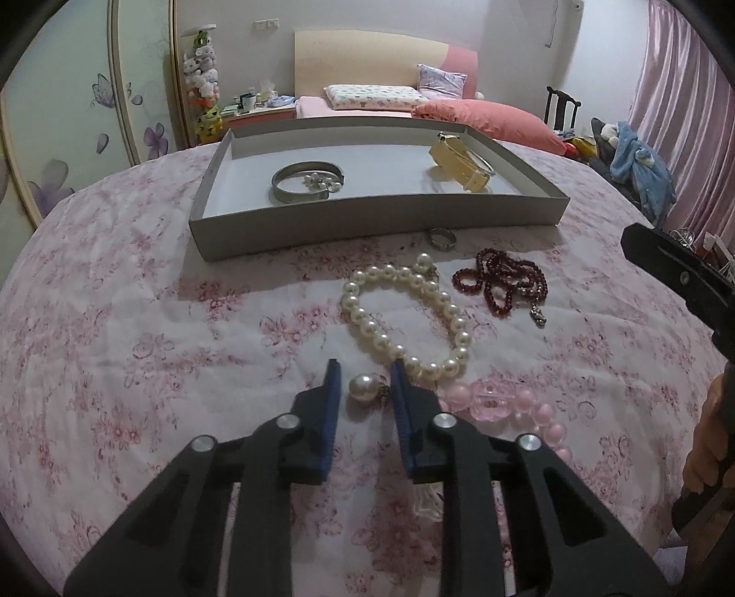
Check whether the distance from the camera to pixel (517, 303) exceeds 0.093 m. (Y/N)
Y
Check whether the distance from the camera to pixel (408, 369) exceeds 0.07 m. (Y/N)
Y
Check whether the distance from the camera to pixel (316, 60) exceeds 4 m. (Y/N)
N
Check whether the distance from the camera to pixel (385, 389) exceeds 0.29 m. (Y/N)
N
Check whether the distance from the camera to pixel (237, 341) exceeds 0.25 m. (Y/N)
N
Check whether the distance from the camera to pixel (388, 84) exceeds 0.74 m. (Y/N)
Y
